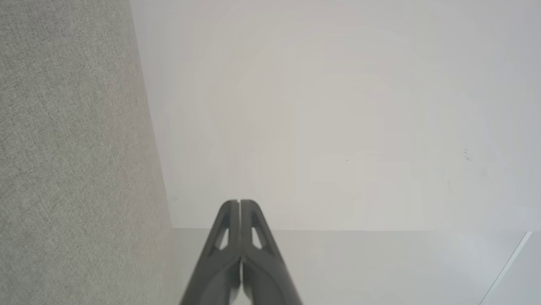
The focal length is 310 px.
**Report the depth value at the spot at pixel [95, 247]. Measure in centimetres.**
23.5

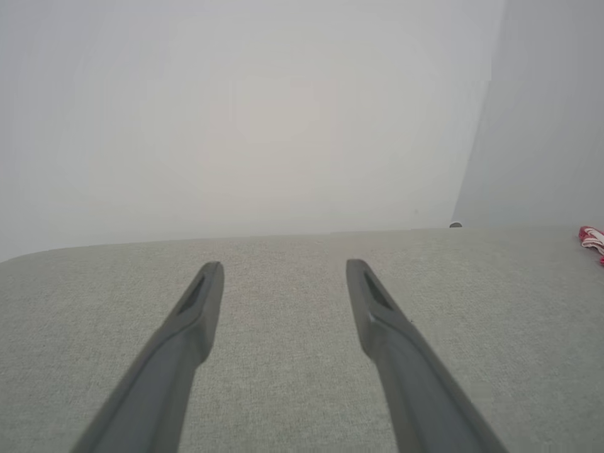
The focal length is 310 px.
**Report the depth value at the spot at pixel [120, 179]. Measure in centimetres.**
57.5

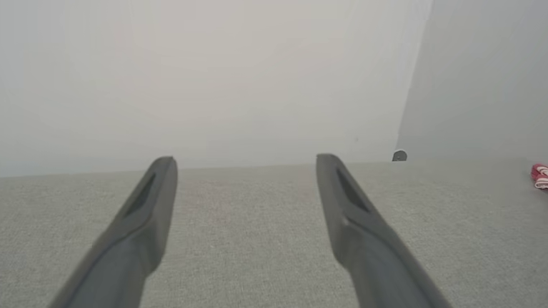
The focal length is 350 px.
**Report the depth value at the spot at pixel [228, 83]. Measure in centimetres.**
60.6

